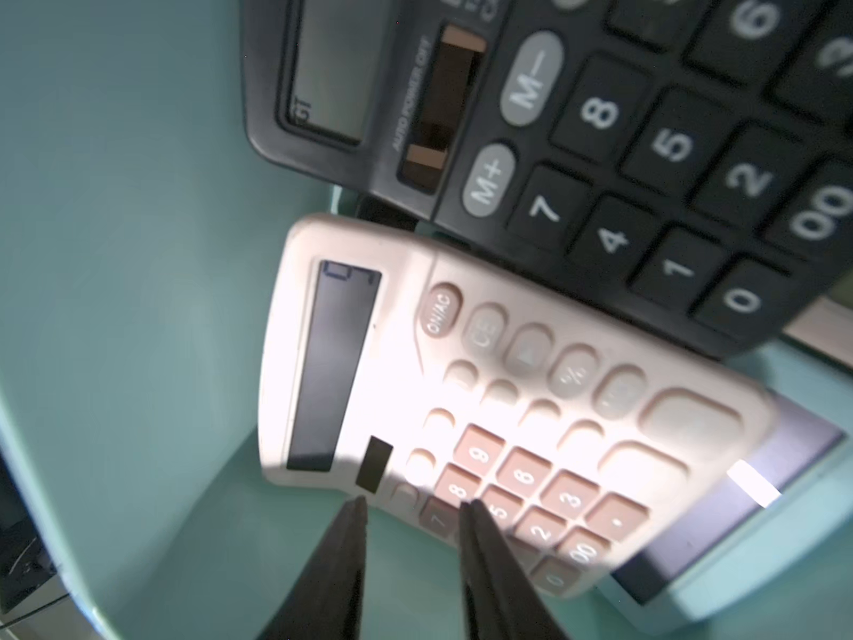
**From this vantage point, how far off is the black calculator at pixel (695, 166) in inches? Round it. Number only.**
3

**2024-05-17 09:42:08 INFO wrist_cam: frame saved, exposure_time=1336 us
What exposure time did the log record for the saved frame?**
1336 us

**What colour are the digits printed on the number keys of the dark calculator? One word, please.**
White

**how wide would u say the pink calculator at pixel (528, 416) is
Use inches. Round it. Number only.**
6

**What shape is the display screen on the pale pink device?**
A long, narrow rectangle

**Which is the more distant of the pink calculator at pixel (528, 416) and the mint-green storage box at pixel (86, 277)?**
pink calculator

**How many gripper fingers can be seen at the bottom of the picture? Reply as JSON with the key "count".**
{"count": 2}

